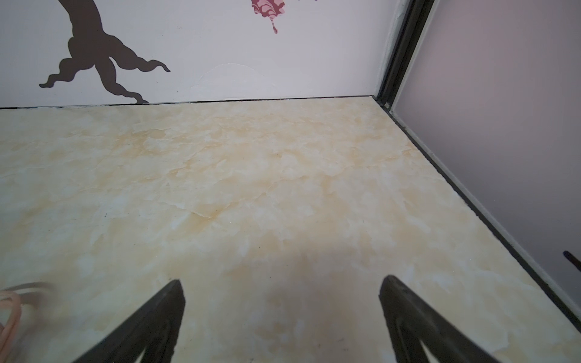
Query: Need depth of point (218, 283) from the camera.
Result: 18.8 cm
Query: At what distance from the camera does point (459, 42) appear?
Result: 32.6 cm
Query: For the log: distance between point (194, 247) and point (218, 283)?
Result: 4.6 cm
